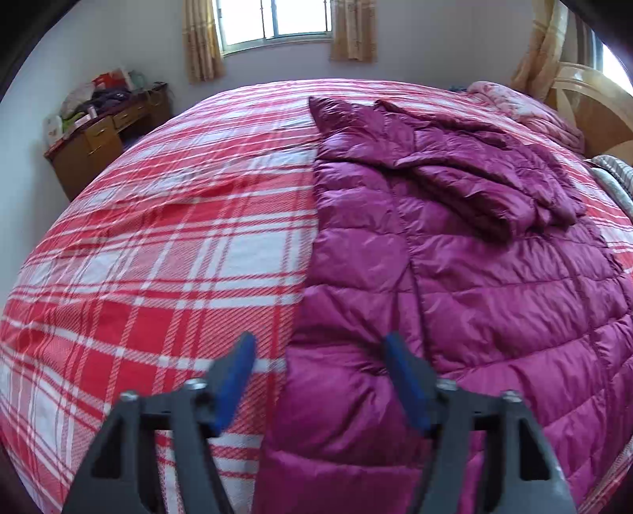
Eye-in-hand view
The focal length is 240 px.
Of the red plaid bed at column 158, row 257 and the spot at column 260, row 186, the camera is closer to the red plaid bed at column 158, row 257.
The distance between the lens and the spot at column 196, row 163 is 30.2 centimetres.
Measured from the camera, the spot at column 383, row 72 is 145.1 centimetres away.
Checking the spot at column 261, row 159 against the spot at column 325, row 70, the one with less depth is the spot at column 261, row 159.
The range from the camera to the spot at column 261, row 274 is 15.5 centimetres.
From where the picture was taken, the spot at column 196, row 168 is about 28.9 centimetres away.
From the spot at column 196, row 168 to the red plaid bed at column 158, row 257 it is 17.9 centimetres.
